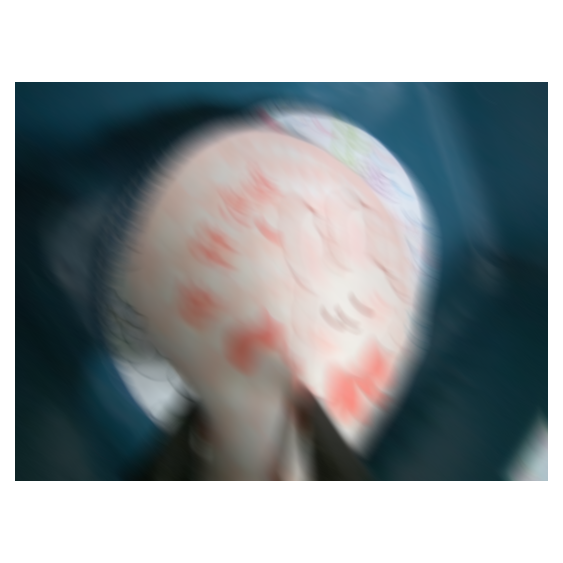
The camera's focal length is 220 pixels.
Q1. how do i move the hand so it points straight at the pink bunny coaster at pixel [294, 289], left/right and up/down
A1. Right by 16 mm, up by 34 mm.

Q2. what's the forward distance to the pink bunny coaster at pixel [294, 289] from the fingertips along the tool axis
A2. About 32 mm.

